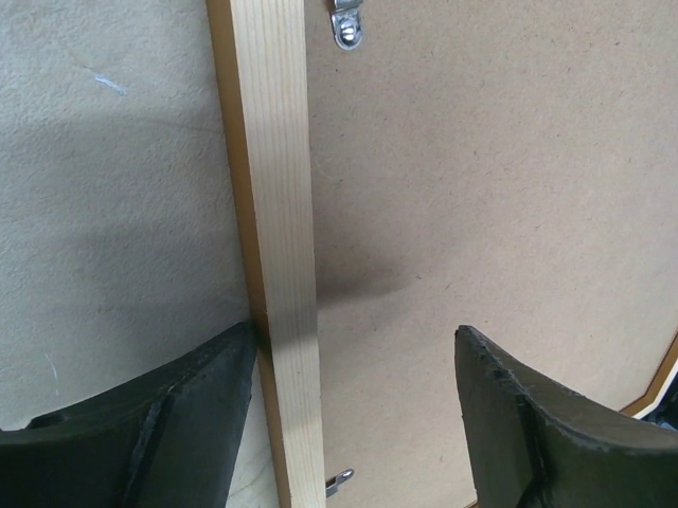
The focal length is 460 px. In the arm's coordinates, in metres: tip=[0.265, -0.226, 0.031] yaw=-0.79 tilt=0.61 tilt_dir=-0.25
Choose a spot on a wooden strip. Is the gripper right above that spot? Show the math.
Wooden strip: at (255, 25)
Spot straight below the gripper: (333, 306)
Offset right in the image ≈ -0.020 m
Offset up in the image ≈ 0.090 m
Image right, in the arm's axes = (cos(yaw), sin(yaw)) = (cos(-0.79), sin(-0.79)) = (0.704, -0.710)
Image up, in the arm's axes = (-sin(yaw), cos(yaw)) = (0.710, 0.704)
Move = offset right · image right + offset up · image up = -0.020 · (0.704, -0.710) + 0.090 · (0.710, 0.704) = (0.050, 0.078) m
New position = tip + move = (0.265, -0.226) + (0.050, 0.078) = (0.315, -0.148) m
Distance to move = √(0.050² + 0.078²) = 0.093 m
Lined up (within 0.02 m)? 0.093 ≥ 0.02, so no
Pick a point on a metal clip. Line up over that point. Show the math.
Metal clip: at (349, 37)
Spot straight below the gripper: (333, 306)
Offset right in the image ≈ 0.007 m
Offset up in the image ≈ 0.086 m
Image right, in the arm's axes = (cos(yaw), sin(yaw)) = (cos(-0.79), sin(-0.79)) = (0.704, -0.710)
Image up, in the arm's axes = (-sin(yaw), cos(yaw)) = (0.710, 0.704)
Move = offset right · image right + offset up · image up = 0.007 · (0.704, -0.710) + 0.086 · (0.710, 0.704) = (0.066, 0.056) m
New position = tip + move = (0.265, -0.226) + (0.066, 0.056) = (0.331, -0.170) m
Distance to move = √(0.066² + 0.056²) = 0.087 m
Lined up before the move (within 0.02 m)? 0.087 ≥ 0.02, so no
